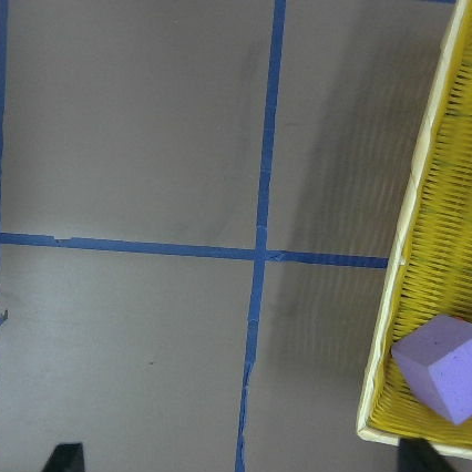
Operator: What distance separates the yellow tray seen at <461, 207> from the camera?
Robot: about 464 mm
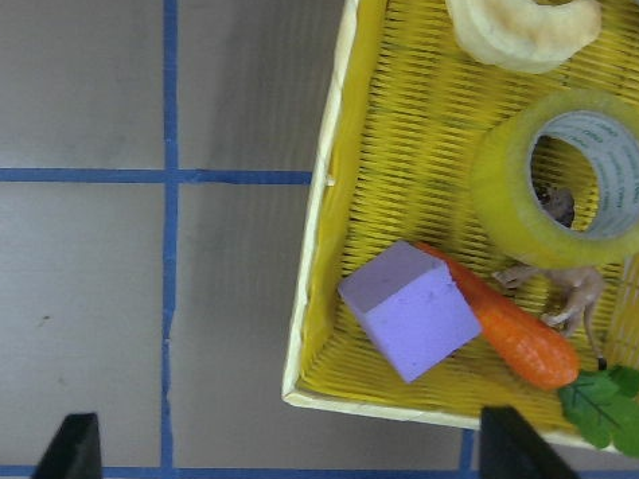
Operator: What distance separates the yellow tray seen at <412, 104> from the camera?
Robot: about 439 mm
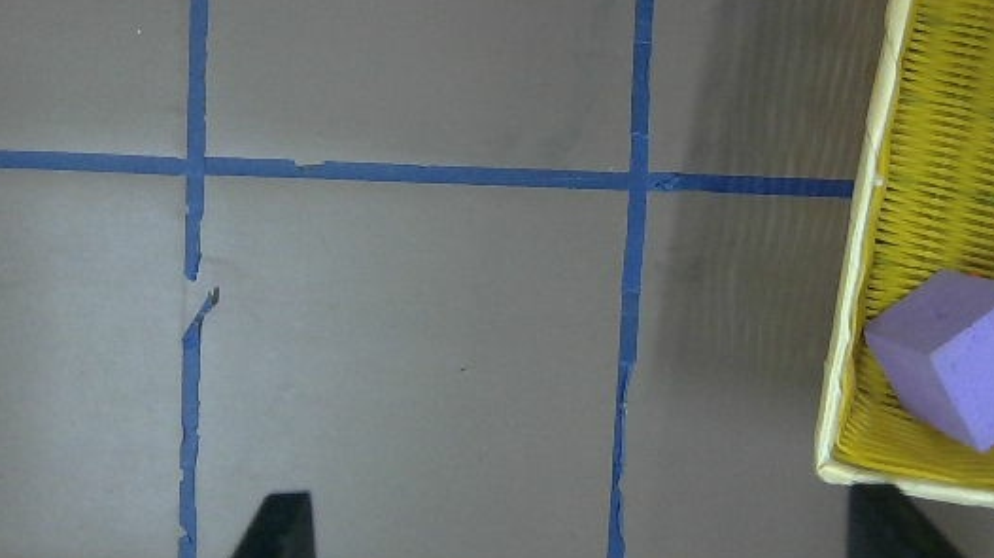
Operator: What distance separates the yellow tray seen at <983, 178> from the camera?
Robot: about 482 mm
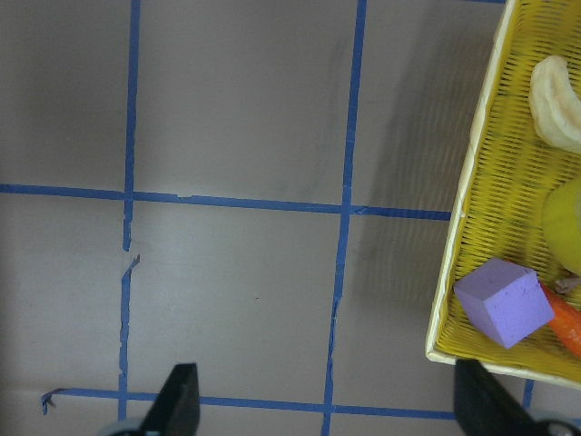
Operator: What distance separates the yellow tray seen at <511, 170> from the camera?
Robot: about 467 mm
